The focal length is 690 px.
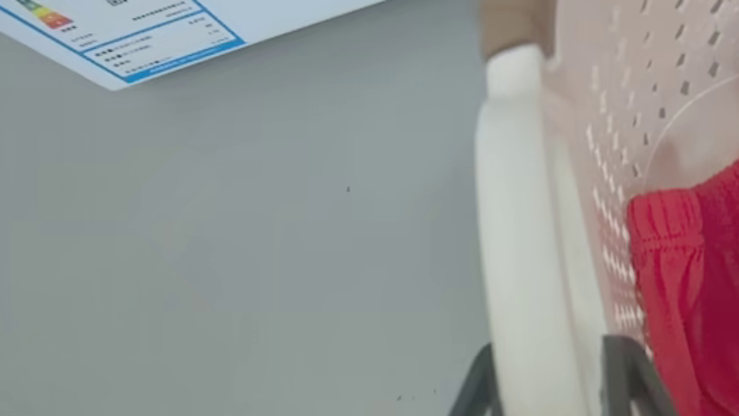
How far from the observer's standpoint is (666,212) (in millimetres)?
164

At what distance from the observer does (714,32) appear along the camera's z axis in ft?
0.512

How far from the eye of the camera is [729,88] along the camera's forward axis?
174mm

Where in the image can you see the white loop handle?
(517,195)

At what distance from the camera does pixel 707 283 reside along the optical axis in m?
0.163

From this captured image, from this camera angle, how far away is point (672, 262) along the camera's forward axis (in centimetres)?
16.1
